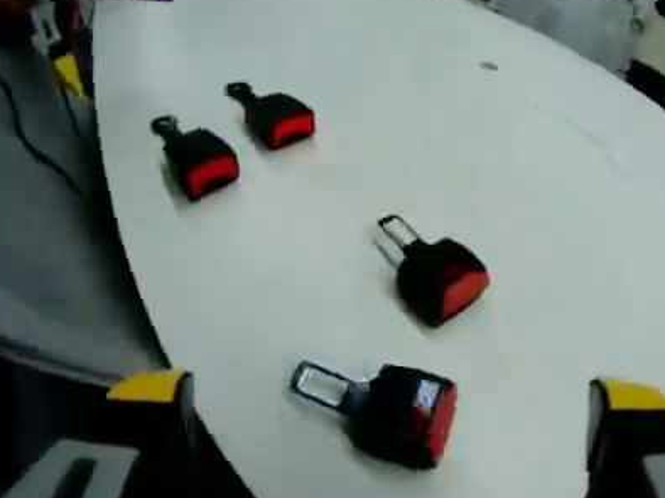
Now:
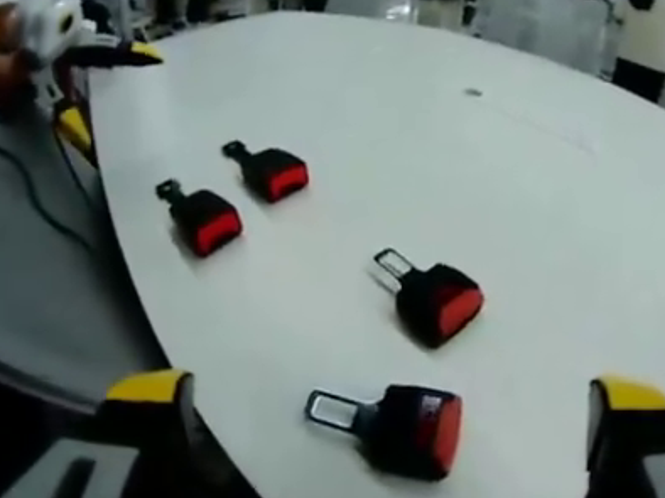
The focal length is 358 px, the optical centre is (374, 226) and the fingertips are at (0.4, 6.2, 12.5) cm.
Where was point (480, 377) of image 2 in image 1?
[478, 364]
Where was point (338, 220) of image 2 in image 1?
[341, 178]
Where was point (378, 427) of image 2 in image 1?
[368, 408]
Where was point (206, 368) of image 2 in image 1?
[186, 327]
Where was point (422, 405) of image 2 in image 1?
[419, 391]
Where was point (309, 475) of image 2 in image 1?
[291, 453]
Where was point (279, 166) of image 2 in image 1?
[285, 112]
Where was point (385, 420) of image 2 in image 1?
[375, 401]
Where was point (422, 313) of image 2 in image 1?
[425, 289]
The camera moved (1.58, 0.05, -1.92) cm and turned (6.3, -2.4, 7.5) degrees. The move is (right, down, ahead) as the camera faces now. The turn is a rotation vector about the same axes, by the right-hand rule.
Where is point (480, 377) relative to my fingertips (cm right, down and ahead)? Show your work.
Match in image 1: (478, 364)
Lens distortion: large, but it has little effect on this depth
Corrected for the turn = (478, 364) rotated by (-6.3, 2.4, -7.5) degrees = (521, 397)
Disparity in x = 521 − 480 = 41 px
Pixels from centre = 521 − 374 = 147 px
Depth = (focal length × move right − pixels from centre × move ahead) / disparity = (358 × 1.58 − 147 × (-1.92)) / 41 = (565.64 − (-282.24)) / 41 = 847.88 / 41 = 20.7 cm
Right of the camera ≈ 6.7 cm
Down from the camera ≈ 9.6 cm
Offset = (right, down, depth) − fingertips = (6.7, 9.6, 20.7) − (0.4, 6.2, 12.5) = (6.3, 3.4, 8.2) cm
Would closing now pinch that exact spot? no
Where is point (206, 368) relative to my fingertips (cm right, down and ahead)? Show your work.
Match in image 1: (186, 327)
Lens distortion: too large to triangulate
Depth ≈ 21.0 cm
Right of the camera ≈ -11.4 cm
Down from the camera ≈ 9.7 cm
Offset = (right, down, depth) − fingertips = (-11.4, 9.7, 21.0) − (0.4, 6.2, 12.5) = (-11.8, 3.5, 8.5) cm
Would closing now pinch that exact spot? no
